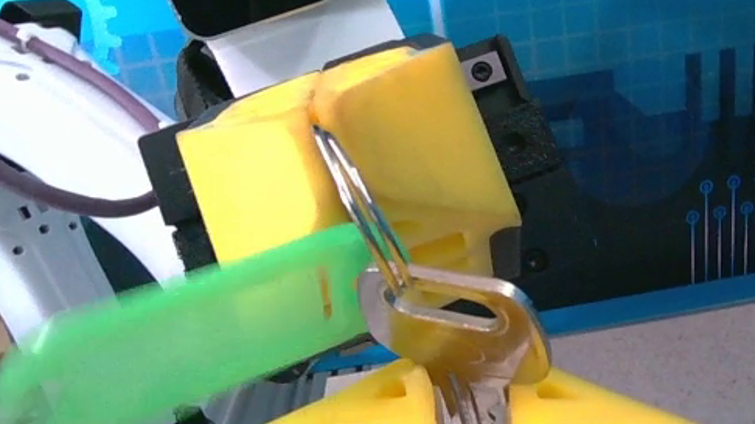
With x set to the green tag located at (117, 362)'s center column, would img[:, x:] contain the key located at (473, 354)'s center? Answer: yes
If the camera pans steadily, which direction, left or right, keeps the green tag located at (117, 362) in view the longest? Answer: left
